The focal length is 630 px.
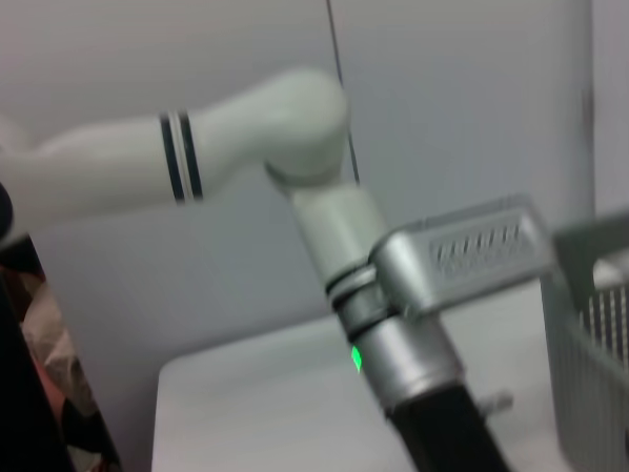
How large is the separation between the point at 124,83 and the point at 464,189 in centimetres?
43.4

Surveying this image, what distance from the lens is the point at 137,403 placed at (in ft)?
2.76

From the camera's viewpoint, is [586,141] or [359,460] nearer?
[359,460]

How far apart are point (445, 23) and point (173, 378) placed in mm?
528

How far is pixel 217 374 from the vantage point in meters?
0.76

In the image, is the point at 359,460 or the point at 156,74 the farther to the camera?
the point at 156,74

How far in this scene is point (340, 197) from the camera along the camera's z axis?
1.533 ft

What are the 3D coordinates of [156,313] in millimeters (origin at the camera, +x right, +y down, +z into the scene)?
(-198, 98, 805)

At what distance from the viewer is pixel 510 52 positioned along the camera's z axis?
2.534 feet

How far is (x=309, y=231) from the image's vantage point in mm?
466

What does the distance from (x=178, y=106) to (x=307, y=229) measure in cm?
32.5

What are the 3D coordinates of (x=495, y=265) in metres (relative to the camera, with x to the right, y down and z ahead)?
(0.109, 0.018, 0.381)

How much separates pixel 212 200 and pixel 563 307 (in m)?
0.46

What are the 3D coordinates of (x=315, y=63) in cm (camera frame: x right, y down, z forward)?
(0.1, -19.8, 73.5)

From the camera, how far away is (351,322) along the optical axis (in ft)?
1.38

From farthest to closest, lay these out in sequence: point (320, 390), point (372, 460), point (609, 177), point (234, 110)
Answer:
point (609, 177) → point (320, 390) → point (372, 460) → point (234, 110)

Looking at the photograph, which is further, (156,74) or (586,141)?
(586,141)

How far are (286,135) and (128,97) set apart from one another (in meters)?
0.33

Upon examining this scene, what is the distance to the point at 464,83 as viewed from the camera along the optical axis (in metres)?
0.78

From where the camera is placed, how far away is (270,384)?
71.3cm

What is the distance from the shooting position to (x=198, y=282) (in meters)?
0.80

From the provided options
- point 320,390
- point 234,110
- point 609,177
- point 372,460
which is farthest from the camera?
point 609,177

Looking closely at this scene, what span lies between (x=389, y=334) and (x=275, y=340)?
1.372 feet
